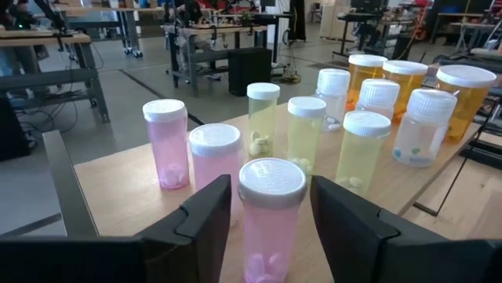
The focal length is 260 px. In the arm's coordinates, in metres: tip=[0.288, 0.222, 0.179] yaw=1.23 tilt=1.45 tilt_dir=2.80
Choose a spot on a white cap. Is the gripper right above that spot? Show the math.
White cap: at (272, 179)
Where the gripper would land: (276, 187)
Offset right in the image ≈ -0.003 m
Offset up in the image ≈ -0.007 m, ignoring height (the point only appears above the landing spot because of the viewpoint)
Image right, in the arm's axes = (cos(yaw), sin(yaw)) = (cos(1.23), sin(1.23)) = (0.334, 0.942)
Image up, in the arm's axes = (-sin(yaw), cos(yaw)) = (-0.942, 0.334)
Move = offset right × image right + offset up × image up = -0.003 × (0.334, 0.942) + (-0.007) × (-0.942, 0.334) = (0.006, -0.005) m
Target = tip + move = (0.288, 0.222) + (0.006, -0.005) = (0.294, 0.217) m
Distance to move = √(0.006² + (-0.005)²) = 0.008 m
Lined up (within 0.02 m)? 0.008 < 0.02, so yes
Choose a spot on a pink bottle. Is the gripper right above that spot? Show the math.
Pink bottle: at (165, 111)
Where the gripper would land: (276, 187)
Offset right in the image ≈ -0.065 m
Offset up in the image ≈ 0.062 m
Image right, in the arm's axes = (cos(yaw), sin(yaw)) = (cos(1.23), sin(1.23)) = (0.334, 0.942)
Image up, in the arm's axes = (-sin(yaw), cos(yaw)) = (-0.942, 0.334)
Move = offset right × image right + offset up × image up = -0.065 × (0.334, 0.942) + 0.062 × (-0.942, 0.334) = (-0.080, -0.041) m
Target = tip + move = (0.288, 0.222) + (-0.080, -0.041) = (0.208, 0.181) m
Distance to move = √((-0.080)² + (-0.041)²) = 0.090 m
Lined up (within 0.02 m)? 0.090 ≥ 0.02, so no
